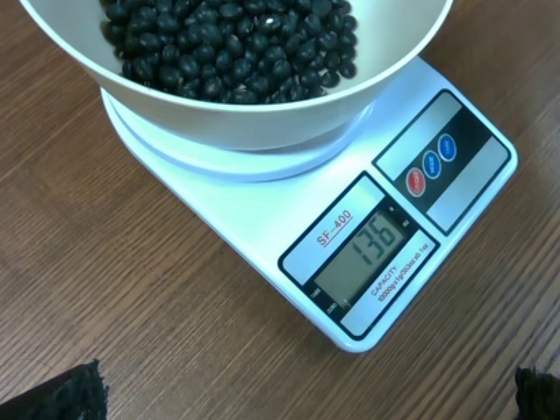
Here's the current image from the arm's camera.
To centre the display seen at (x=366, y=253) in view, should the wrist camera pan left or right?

right

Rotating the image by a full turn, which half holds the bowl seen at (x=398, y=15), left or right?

right

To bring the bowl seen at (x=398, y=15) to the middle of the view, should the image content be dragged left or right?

left

